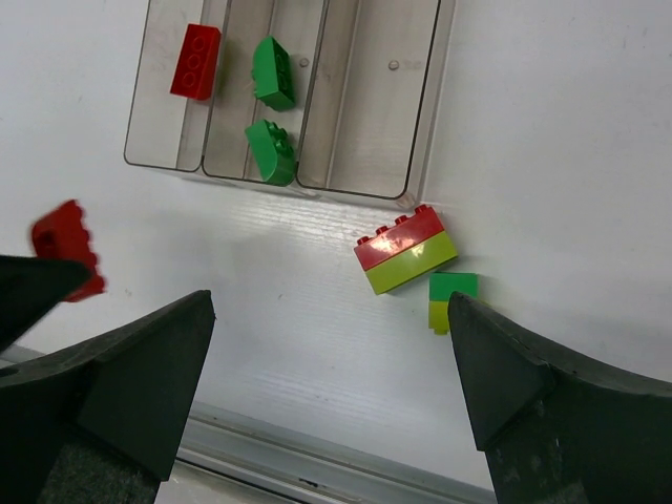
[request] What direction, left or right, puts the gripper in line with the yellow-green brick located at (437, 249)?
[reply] right
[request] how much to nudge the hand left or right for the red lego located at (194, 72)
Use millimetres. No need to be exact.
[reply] left: 127
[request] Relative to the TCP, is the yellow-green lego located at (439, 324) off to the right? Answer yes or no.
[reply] Yes
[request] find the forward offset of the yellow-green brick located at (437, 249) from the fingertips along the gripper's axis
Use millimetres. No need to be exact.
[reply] 100
